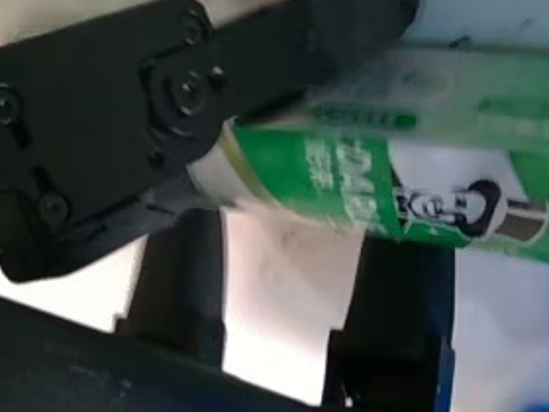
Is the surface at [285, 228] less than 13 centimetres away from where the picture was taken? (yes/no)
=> no
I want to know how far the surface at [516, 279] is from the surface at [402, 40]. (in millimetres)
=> Looks like 84 millimetres.
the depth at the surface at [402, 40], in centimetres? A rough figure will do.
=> Estimated at 16 centimetres.
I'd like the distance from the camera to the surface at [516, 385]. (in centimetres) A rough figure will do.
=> Estimated at 25 centimetres.
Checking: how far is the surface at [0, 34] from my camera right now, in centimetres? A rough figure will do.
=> Roughly 20 centimetres from the viewpoint.
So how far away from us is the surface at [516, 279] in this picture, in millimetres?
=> Somewhere near 209 millimetres.
